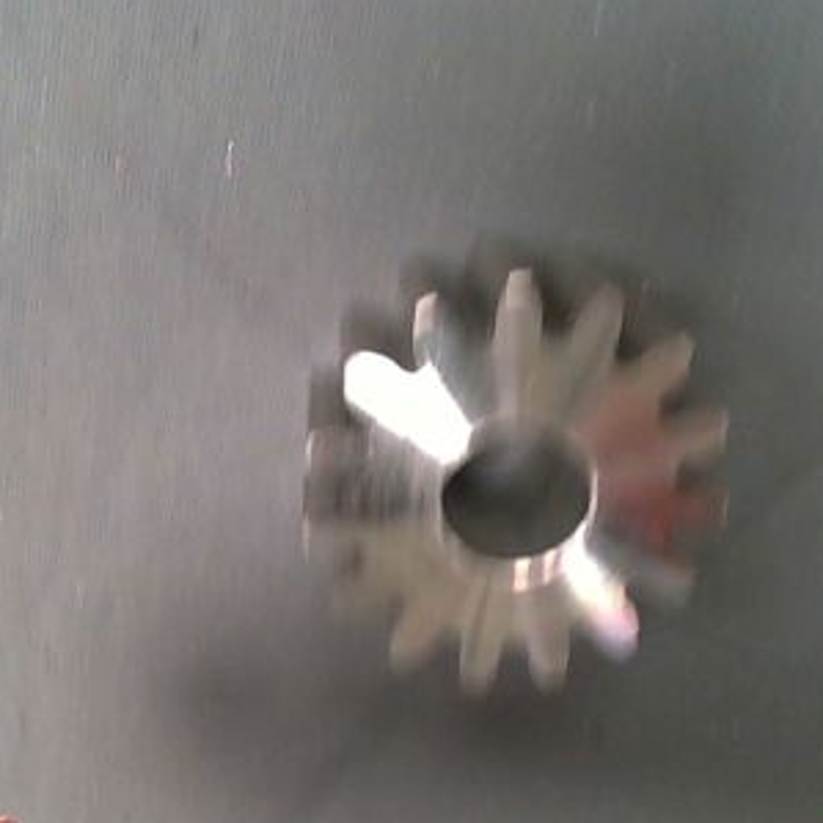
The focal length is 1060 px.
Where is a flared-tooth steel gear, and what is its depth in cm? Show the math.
Location: (502, 488)
Endpoints: (516, 271), (516, 645)
Apparent span = 645 - 271 = 374 px
Real span ≈ 3.9 cm
Distance = focal length * real span / apparent span = 1060 * 3.9 / 374 = 11.1 cm
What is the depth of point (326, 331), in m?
0.125
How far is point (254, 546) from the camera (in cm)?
13.6
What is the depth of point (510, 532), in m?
0.112
